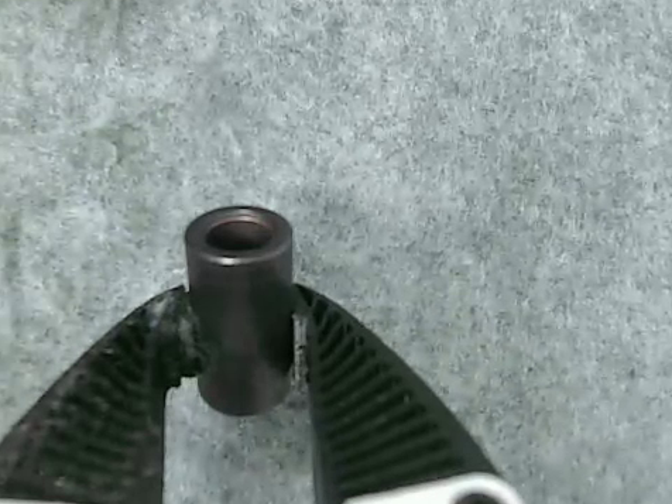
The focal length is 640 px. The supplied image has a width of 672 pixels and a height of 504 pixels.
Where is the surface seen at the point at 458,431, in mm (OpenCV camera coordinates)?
(17, 26, 95)

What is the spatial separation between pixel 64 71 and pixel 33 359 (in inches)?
2.72

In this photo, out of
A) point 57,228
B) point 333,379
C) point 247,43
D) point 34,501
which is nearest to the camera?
point 34,501

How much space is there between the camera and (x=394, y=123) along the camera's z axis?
0.178 meters

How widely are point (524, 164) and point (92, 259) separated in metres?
0.123

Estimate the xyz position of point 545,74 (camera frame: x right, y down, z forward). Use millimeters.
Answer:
(63, -54, 198)

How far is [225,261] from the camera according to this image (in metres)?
0.110

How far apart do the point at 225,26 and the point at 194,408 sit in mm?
98

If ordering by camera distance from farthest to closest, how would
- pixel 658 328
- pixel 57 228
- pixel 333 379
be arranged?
1. pixel 658 328
2. pixel 57 228
3. pixel 333 379

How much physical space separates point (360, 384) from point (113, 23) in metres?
0.112

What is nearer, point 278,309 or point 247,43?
point 278,309

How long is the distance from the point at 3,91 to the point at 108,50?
2.7 centimetres

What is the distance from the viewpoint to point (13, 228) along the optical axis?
142mm

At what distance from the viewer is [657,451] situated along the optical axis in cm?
19.1

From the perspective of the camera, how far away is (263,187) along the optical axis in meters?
0.164

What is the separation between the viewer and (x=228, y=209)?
0.404 ft

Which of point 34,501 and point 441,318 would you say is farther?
point 441,318

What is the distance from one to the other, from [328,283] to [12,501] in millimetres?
100

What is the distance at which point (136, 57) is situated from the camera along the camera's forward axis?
0.157 metres

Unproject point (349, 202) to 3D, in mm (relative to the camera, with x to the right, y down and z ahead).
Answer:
(4, -13, 171)

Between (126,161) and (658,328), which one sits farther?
(658,328)

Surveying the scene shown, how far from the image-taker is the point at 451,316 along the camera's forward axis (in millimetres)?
177

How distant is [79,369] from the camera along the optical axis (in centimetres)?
10.0
